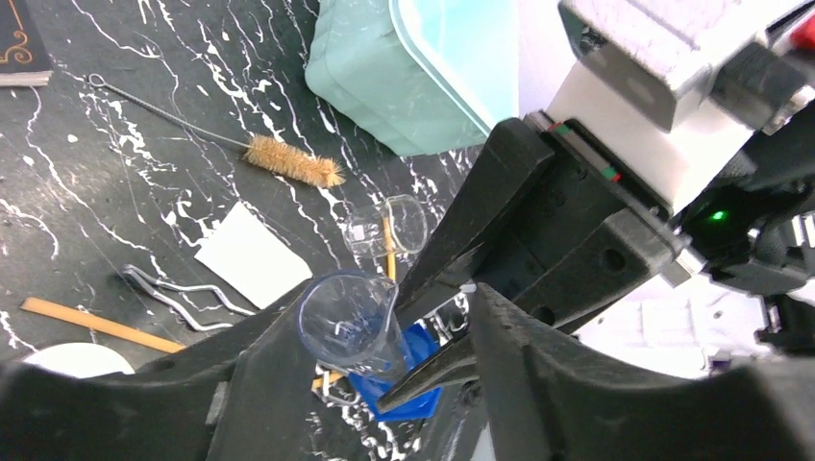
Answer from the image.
In image terms, the vertical direction the dark-covered book near (24, 57) must move to reach the brown bristle brush near (270, 154) is down.
Which way the dark-covered book near (24, 57) moves to reach the brown bristle brush near (270, 154), left or right in the image: right.
Along the camera's depth axis, the brown bristle brush near (270, 154) relative to the dark-covered book near (24, 57) is farther.
